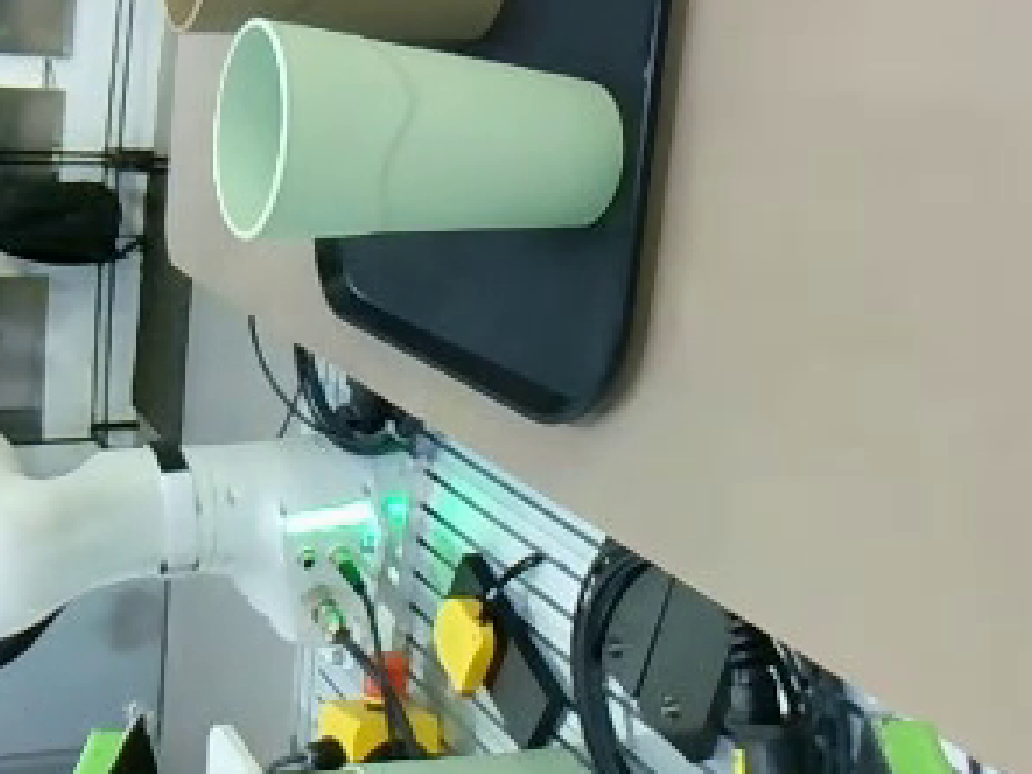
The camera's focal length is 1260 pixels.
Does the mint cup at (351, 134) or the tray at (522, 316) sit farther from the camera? the tray
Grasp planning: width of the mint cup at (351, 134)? 7.1 cm
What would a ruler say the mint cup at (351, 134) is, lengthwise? 17.3 cm
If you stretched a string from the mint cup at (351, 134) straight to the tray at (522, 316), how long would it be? 17.5 cm
